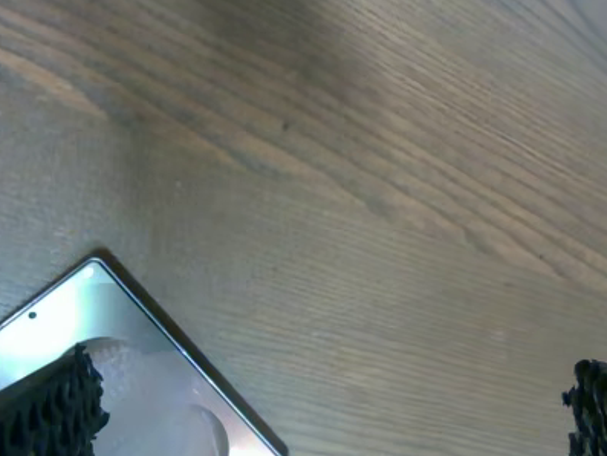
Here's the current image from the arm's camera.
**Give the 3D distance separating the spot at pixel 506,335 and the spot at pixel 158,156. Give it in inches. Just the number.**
10.7

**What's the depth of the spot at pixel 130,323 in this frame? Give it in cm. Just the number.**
26.2

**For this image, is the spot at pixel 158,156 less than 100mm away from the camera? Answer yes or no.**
no

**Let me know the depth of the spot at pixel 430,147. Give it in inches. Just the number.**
13.5

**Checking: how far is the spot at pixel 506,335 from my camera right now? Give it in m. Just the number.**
0.359

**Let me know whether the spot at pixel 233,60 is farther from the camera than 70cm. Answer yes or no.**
no

